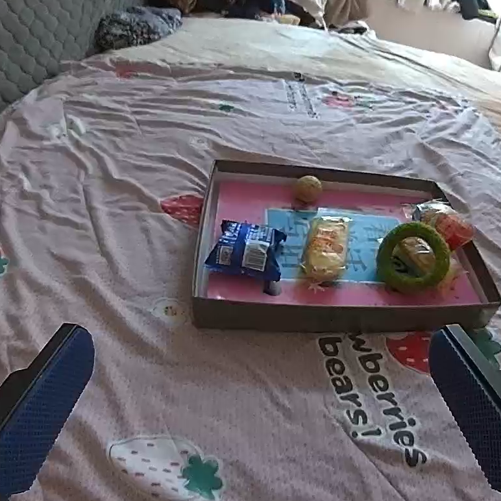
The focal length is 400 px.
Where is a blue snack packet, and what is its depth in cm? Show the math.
Pixel: (246, 248)
Edge pixels: (216, 244), (277, 255)
Apparent size = √((277 - 216)² + (255 - 244)²) = 62 px
True size ≈ 6.0 cm
Distance = focal length × true size / apparent size = 400 × 6.0 / 62 = 38.7 cm
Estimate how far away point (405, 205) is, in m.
0.523
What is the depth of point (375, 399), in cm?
29.5
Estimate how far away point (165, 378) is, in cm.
29.2
